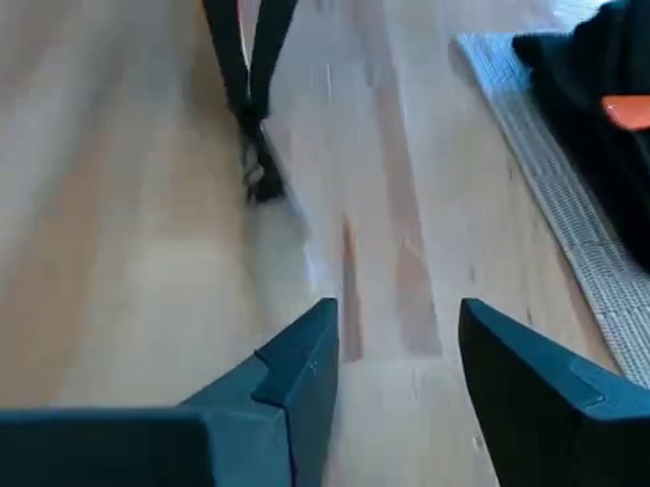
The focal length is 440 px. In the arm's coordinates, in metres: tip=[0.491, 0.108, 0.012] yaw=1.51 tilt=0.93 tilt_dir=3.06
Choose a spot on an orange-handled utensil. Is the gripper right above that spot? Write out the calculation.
Orange-handled utensil: pixel (639, 112)
Going straight down, the gripper lands at: (399, 346)
Gap right in the picture ~ 0.093 m
Gap up in the picture ~ 0.087 m
Picture right, in the arm's axes = (cos(yaw), sin(yaw)) = (cos(1.51), sin(1.51)) = (0.061, 0.998)
Picture up, in the arm's axes = (-sin(yaw), cos(yaw)) = (-0.998, 0.061)
Move = gap right * picture right + gap up * picture up = 0.093 * (0.061, 0.998) + 0.087 * (-0.998, 0.061) = (-0.081, 0.098) m
New position = tip + move = (0.491, 0.108) + (-0.081, 0.098) = (0.410, 0.206) m
Length of the move = sqrt((-0.081)**2 + 0.098**2) = 0.127 m
Lined up (within 0.02 m)? 0.127 >= 0.02, so no
